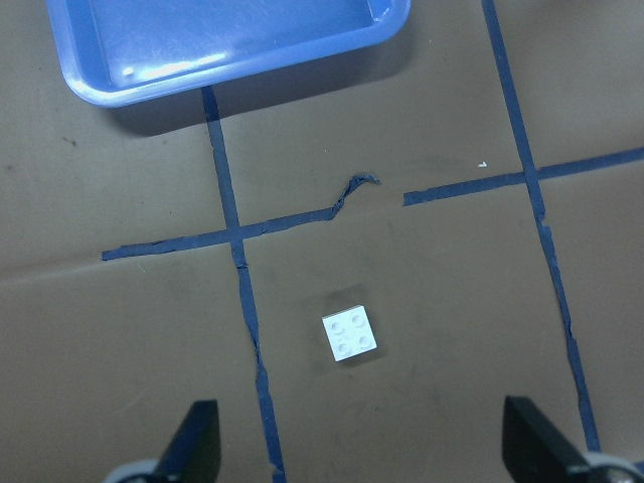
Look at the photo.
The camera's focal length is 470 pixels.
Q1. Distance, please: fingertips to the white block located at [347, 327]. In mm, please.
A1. Roughly 174 mm.

